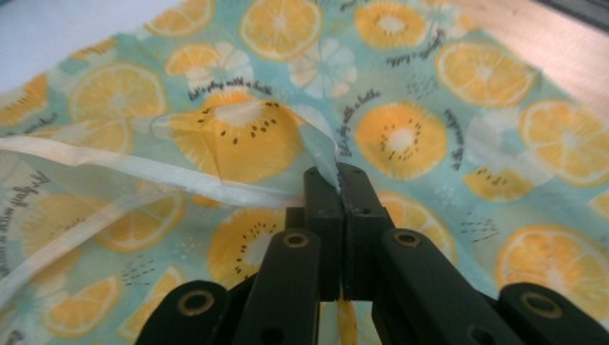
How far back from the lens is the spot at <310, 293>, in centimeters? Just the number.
5.6
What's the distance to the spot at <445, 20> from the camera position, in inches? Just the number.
7.8
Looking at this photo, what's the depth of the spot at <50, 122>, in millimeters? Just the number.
176
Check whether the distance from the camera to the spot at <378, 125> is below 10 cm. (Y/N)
N.
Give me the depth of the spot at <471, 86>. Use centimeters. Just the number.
17.9
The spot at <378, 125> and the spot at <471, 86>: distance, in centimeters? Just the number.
6.0
